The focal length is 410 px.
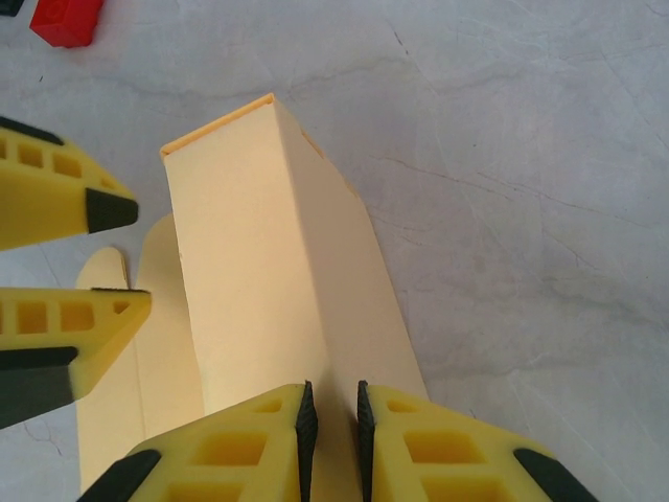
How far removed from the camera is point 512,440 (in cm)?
6.4

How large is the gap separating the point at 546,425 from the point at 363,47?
21.2cm

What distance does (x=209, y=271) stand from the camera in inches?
4.47

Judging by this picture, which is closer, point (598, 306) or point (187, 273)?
point (187, 273)

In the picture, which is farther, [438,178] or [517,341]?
[438,178]

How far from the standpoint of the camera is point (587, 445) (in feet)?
0.53

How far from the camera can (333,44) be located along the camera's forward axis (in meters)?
0.24

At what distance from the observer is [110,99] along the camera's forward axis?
28.0 cm

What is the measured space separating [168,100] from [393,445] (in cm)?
26.5

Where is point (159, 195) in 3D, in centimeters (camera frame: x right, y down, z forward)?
(-10.3, -3.5, 24.8)

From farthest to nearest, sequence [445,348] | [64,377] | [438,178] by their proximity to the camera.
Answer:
[438,178], [445,348], [64,377]

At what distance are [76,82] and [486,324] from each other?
0.32 meters

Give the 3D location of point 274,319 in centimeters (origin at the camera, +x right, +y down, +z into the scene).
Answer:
(-1.4, 1.7, 10.4)

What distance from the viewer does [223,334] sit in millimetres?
108

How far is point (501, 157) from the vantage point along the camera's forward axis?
19.8 centimetres

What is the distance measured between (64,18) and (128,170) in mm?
123

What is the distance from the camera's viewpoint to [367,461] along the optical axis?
0.252 ft
